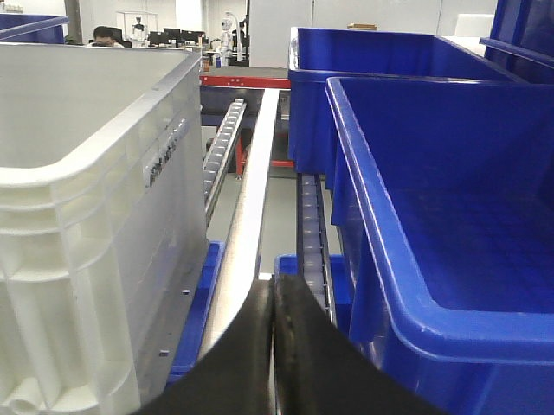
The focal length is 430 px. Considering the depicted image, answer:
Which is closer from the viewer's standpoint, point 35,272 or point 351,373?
point 351,373

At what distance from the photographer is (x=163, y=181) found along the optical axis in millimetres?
318

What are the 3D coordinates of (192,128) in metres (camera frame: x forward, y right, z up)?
(0.404, -0.079, 0.062)

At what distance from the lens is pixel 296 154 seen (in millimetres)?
705

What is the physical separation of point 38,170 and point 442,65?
0.917 metres

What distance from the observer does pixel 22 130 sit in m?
0.453

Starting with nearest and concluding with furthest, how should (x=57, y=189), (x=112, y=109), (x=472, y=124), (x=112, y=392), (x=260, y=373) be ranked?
(x=260, y=373)
(x=57, y=189)
(x=112, y=392)
(x=112, y=109)
(x=472, y=124)

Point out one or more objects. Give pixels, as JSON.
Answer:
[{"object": "person", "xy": [106, 36]}]

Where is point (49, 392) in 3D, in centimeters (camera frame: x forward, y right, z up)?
(23.0, -12.0, -10.5)

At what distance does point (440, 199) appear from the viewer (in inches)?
25.63

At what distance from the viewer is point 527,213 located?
24.45 inches

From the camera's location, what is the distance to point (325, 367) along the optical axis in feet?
0.272

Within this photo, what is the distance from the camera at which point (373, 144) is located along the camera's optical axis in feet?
2.099

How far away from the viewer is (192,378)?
74 millimetres

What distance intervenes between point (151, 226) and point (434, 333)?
0.197 meters

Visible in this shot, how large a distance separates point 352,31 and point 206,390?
1.014 metres

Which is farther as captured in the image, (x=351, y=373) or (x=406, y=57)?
(x=406, y=57)

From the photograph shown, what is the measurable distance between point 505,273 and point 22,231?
47.9 cm
